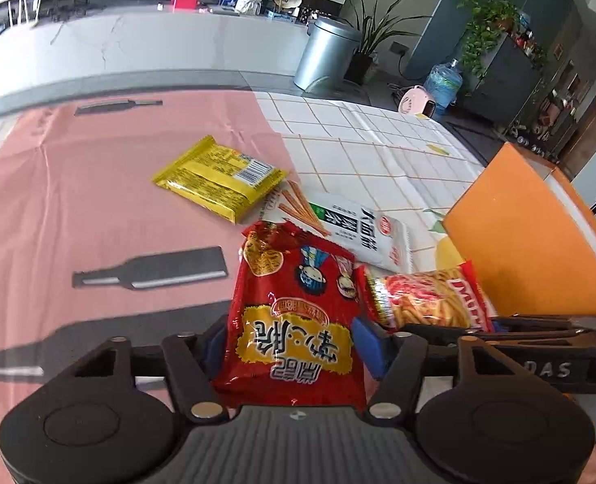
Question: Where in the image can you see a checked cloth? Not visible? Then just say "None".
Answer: [369, 149]

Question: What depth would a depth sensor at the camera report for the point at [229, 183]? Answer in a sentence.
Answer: It's about 21.6cm away.

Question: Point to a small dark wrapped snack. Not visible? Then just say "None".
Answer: None

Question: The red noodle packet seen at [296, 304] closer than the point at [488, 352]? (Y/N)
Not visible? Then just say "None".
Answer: N

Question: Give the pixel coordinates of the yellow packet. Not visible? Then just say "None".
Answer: [219, 178]

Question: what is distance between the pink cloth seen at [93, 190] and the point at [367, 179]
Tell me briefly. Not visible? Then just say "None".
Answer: Close to 25.4cm.

